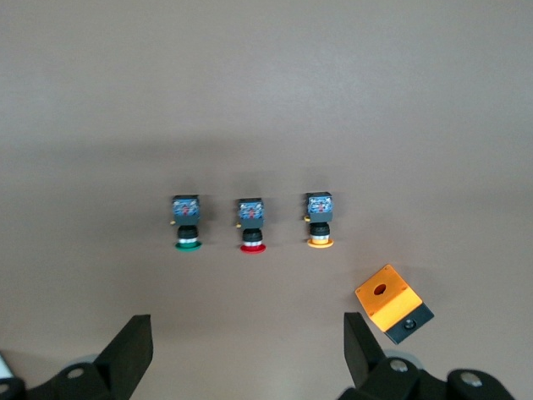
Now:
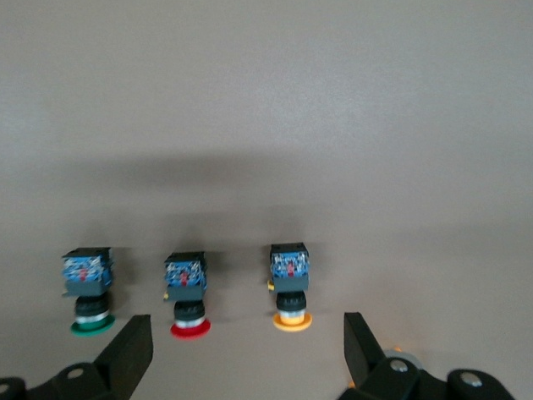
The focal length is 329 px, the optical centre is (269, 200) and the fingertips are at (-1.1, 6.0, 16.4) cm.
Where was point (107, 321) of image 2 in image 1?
[197, 244]
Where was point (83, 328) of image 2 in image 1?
[183, 246]
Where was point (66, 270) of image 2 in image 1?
[174, 207]
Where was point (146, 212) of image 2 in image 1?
[224, 171]
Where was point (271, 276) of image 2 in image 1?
[307, 213]
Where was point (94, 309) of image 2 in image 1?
[190, 234]
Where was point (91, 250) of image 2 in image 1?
[188, 196]
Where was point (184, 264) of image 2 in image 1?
[252, 204]
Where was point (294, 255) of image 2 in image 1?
[323, 198]
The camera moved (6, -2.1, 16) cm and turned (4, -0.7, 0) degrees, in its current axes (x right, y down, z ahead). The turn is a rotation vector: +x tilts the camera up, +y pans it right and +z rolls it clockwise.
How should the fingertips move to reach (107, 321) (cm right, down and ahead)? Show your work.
In image 1: (197, 244)
Lens distortion: small
Without the rotation = (197, 244) rotated by (-4, 0.7, 0) degrees = (200, 267)
Shift in x = 200 - 107 = 93 px
Pixels from centre = 200 - 269 = -69 px
Depth = (focal length × move right - pixels from centre × move ahead) / shift = (329 × 6 - (-69) × 16) / 93 = (1974 - (-1104)) / 93 = 3078 / 93 = 33.1 cm
Right of the camera ≈ -16.6 cm
Down from the camera ≈ 12.4 cm
Offset = (right, down, depth) - fingertips = (-16.6, 12.4, 33.1) - (-1.1, 6.0, 16.4) = (-15.5, 6.4, 16.7) cm
Between the fingers? no
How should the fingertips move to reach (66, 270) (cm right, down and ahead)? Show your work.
In image 1: (174, 207)
Lens distortion: small
Without the rotation = (174, 207) rotated by (-4, 0.7, 0) degrees = (178, 230)
Shift in x = 178 - 66 = 112 px
Pixels from centre = 178 - 269 = -91 px
Depth = (focal length × move right - pixels from centre × move ahead) / shift = (329 × 6 - (-91) × 16) / 112 = (1974 - (-1456)) / 112 = 3430 / 112 = 30.6 cm
Right of the camera ≈ -19.1 cm
Down from the camera ≈ 6.6 cm
Offset = (right, down, depth) - fingertips = (-19.1, 6.6, 30.6) - (-1.1, 6.0, 16.4) = (-18.0, 0.6, 14.2) cm
Between the fingers? no
